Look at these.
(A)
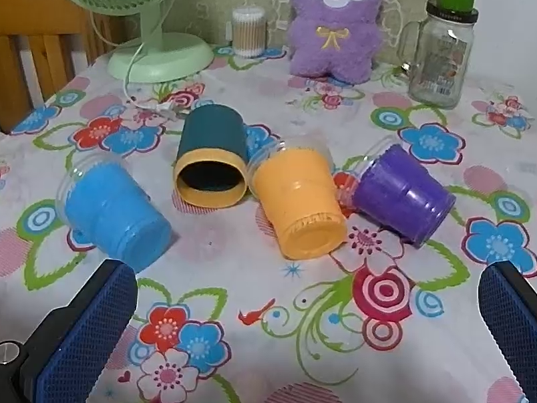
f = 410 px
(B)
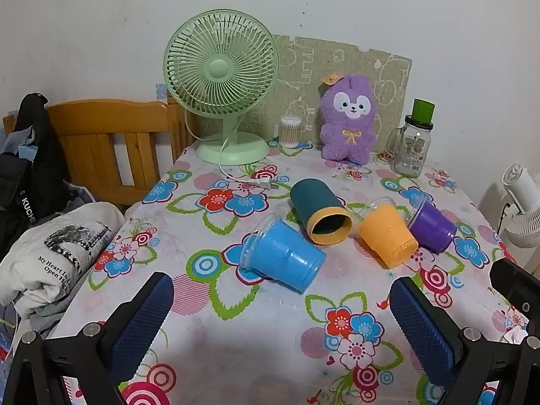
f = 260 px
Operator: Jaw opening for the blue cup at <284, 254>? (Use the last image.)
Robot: 8.9 centimetres
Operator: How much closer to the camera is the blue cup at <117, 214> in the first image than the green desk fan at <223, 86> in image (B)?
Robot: 15.5 centimetres
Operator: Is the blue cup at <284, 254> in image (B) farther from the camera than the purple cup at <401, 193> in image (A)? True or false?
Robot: false
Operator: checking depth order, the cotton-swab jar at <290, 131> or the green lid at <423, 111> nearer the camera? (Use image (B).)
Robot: the green lid
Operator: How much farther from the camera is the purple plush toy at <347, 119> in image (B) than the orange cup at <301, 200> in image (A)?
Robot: 26.4 centimetres
